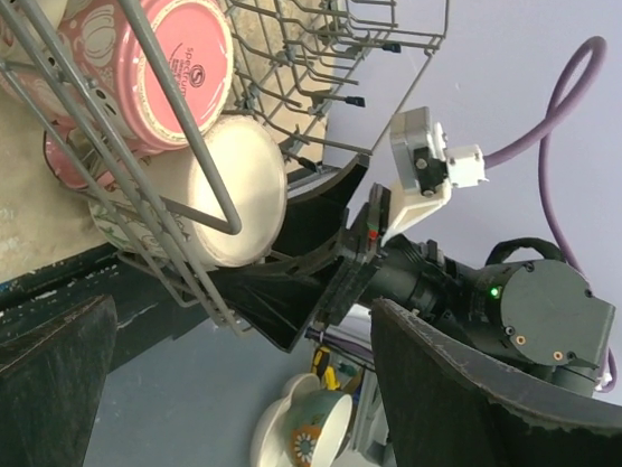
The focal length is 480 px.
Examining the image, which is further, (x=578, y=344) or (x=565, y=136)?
(x=565, y=136)

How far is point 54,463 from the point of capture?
10.0 centimetres

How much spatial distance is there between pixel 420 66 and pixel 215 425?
0.603 meters

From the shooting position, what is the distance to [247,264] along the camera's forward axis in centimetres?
34.6

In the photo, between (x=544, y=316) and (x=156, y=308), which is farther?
(x=156, y=308)

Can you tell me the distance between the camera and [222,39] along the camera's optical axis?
262mm

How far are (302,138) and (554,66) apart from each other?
36.3cm

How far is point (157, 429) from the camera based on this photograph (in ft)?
1.835

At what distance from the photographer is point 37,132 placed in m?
0.335

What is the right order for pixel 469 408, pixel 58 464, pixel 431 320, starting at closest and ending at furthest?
pixel 469 408, pixel 58 464, pixel 431 320

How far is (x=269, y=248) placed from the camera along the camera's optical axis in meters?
0.360

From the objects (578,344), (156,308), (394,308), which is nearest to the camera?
(394,308)

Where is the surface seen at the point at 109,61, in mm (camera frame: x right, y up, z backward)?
(-93, 79, -212)

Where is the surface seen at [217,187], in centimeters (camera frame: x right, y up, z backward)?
(-4.1, 2.0, -20.6)

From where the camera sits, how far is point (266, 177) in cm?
34.7

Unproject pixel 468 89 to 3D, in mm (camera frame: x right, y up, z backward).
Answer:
(221, 205, -704)

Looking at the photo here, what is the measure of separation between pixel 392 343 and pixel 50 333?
0.081m

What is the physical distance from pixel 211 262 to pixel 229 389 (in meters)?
0.430

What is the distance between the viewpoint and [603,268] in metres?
0.686

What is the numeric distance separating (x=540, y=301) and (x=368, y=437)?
3.478 ft

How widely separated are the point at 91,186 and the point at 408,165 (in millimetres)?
193

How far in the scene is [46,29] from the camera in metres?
0.168

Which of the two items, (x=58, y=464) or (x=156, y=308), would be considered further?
(x=156, y=308)
